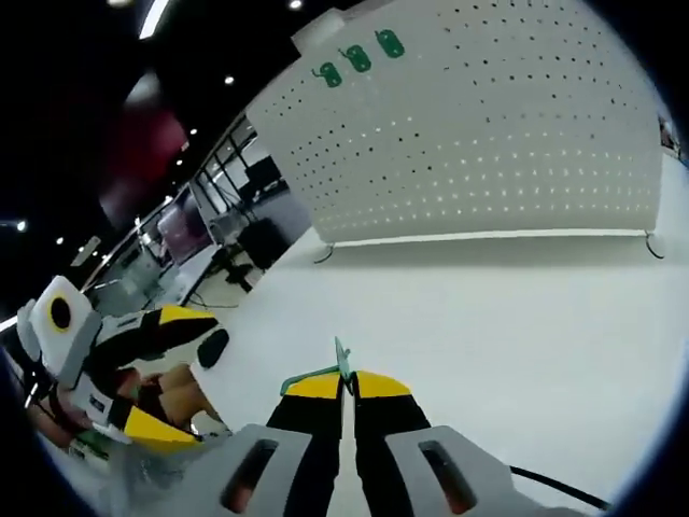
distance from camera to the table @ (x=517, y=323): 19.0 centimetres
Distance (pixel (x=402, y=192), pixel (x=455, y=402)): 30.2 centimetres
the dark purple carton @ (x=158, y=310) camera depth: can't see any dark purple carton
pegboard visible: yes
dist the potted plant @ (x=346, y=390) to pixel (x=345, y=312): no potted plant in this image
